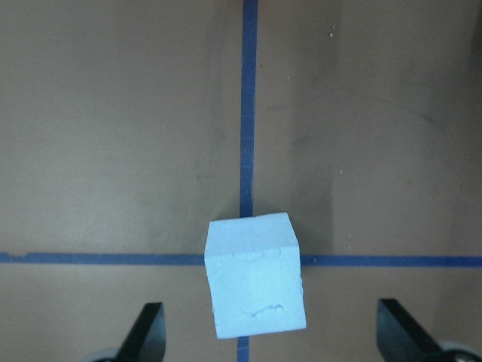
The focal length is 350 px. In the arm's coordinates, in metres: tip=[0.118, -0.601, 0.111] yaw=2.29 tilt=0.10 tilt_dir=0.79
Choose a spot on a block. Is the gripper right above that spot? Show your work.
Block: at (251, 253)
Where the gripper would land: (261, 254)
Gap right in the image ≈ -0.006 m
Gap up in the image ≈ 0.001 m
Image right, in the arm's axes = (cos(yaw), sin(yaw)) = (cos(2.29), sin(2.29)) = (-0.659, 0.752)
Image up, in the arm's axes = (-sin(yaw), cos(yaw)) = (-0.752, -0.659)
Move = gap right × image right + gap up × image up = -0.006 × (-0.659, 0.752) + 0.001 × (-0.752, -0.659) = (0.003, -0.005) m
Target = tip + move = (0.118, -0.601) + (0.003, -0.005) = (0.121, -0.606) m
Length of the move = √(0.003² + (-0.005)²) = 0.006 m
Lined up (within 0.02 m)? 0.006 < 0.02, so yes
